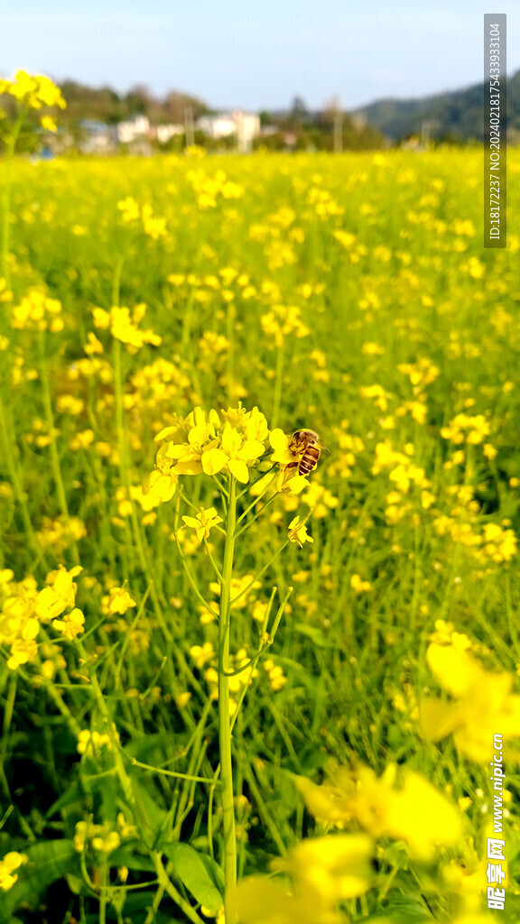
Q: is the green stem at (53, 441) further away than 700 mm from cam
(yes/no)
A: no
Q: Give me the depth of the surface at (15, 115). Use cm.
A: 60.6 cm
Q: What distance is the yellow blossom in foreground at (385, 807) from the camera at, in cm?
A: 20.3 cm
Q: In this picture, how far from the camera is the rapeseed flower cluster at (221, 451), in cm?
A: 29.2 cm
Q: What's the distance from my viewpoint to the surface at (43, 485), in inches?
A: 28.6 in
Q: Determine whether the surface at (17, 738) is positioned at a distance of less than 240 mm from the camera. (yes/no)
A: no
